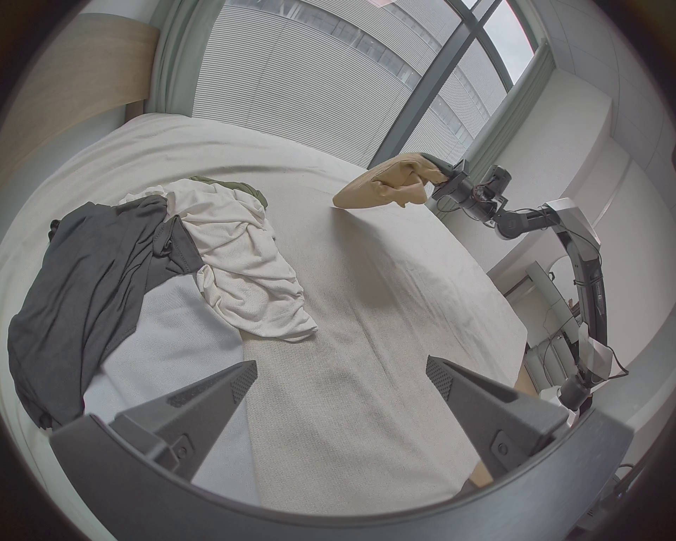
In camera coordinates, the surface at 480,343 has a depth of 0.399 metres.
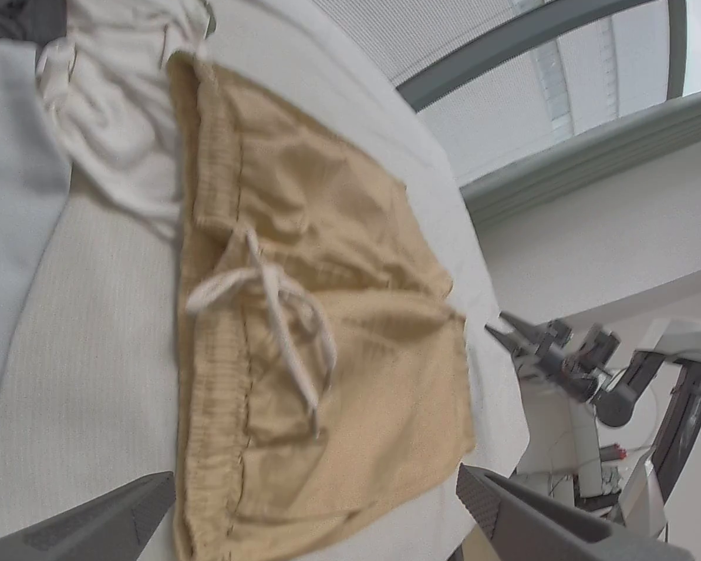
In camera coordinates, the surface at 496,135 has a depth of 1.533 metres.
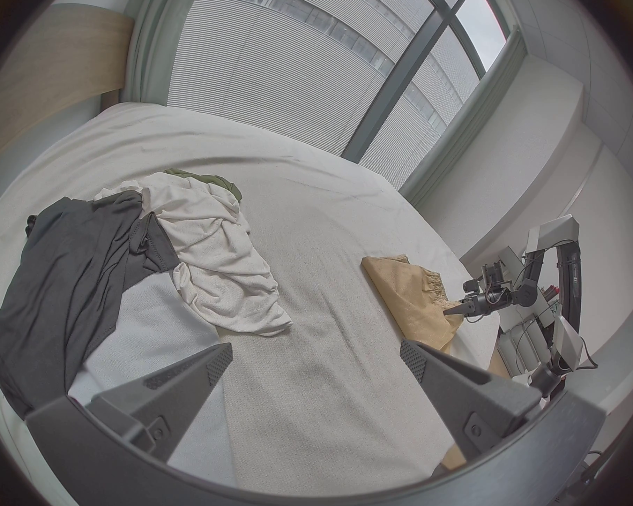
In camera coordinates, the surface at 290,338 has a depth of 0.227 metres.
